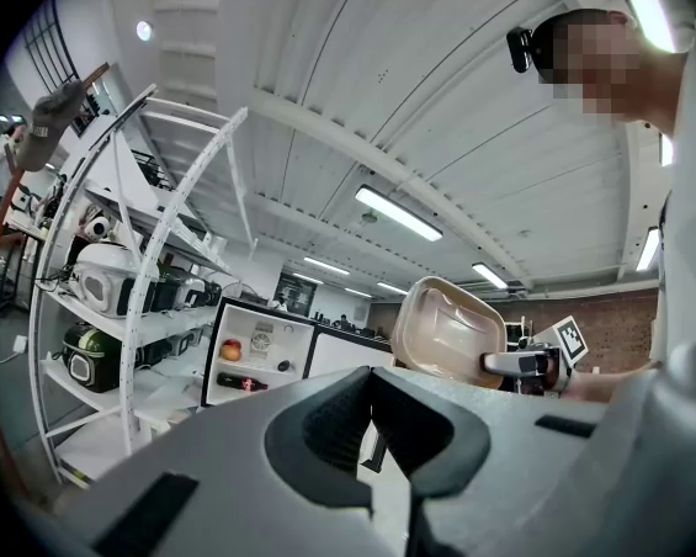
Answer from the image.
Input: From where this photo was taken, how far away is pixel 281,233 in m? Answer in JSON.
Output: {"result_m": 4.4}
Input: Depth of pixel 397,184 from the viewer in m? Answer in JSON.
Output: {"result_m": 1.7}
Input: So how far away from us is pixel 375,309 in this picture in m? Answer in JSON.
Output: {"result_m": 5.6}
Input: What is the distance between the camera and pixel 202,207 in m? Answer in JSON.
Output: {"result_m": 1.4}
